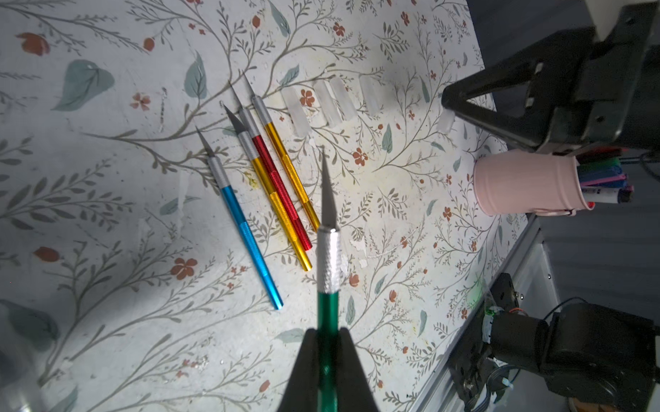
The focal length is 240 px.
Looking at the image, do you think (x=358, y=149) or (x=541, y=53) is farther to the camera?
(x=358, y=149)

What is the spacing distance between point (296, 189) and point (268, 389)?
139 millimetres

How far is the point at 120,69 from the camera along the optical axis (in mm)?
140

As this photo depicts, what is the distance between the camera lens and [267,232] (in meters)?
0.183

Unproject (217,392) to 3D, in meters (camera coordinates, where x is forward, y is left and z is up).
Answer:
(0.154, 0.072, -0.112)

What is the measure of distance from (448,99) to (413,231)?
0.446 ft

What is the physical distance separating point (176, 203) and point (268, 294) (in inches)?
3.34

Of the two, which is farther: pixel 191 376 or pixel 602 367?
pixel 602 367

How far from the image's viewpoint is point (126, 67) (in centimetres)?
14.2

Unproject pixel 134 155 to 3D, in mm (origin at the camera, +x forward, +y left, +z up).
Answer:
(140, 117, 28)

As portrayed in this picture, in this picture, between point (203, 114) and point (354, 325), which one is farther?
point (354, 325)

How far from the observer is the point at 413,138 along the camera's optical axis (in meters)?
0.300

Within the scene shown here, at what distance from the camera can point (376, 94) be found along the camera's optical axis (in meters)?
0.269

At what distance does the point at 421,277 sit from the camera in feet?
0.932

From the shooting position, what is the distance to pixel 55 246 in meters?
0.119

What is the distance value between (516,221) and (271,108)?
18.92 inches

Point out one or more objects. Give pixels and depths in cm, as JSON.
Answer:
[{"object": "green carving knife", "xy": [328, 304], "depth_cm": 7.8}]

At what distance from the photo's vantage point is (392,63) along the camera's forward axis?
0.954 ft
